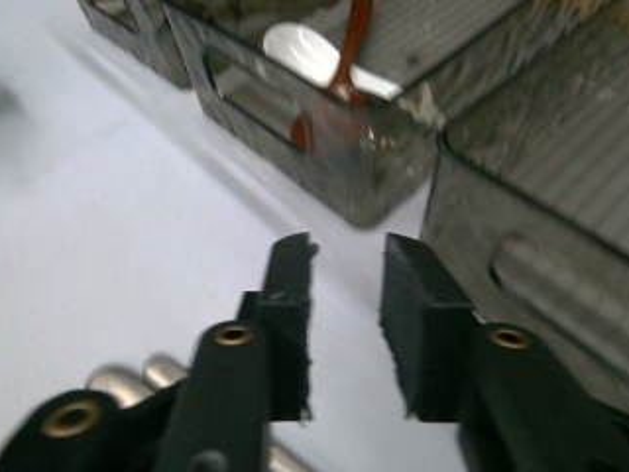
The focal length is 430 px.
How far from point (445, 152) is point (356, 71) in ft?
0.486

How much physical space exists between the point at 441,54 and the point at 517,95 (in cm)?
14.4

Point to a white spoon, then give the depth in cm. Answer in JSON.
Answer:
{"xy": [311, 54], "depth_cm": 28.0}

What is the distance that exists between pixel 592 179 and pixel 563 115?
4.4 centimetres

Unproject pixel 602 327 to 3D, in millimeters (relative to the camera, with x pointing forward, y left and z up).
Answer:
(177, -118, -38)

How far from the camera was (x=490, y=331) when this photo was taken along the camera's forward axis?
72mm

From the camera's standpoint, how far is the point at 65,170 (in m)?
0.264

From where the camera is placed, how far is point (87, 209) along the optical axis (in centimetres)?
24.2

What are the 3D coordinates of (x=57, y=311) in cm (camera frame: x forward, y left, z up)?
(20.6, 12.7, -3.7)

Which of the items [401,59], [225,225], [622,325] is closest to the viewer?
[622,325]

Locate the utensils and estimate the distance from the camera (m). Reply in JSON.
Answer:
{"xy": [134, 378], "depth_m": 0.179}

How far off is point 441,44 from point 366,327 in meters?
0.217

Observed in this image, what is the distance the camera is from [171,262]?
0.709 feet

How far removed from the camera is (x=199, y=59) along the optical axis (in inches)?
9.06

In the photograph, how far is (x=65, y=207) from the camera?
24.6 centimetres

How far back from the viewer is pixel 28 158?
27.4 cm

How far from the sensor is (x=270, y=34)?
0.280m

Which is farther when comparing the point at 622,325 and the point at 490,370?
the point at 622,325

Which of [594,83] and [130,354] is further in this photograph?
[594,83]
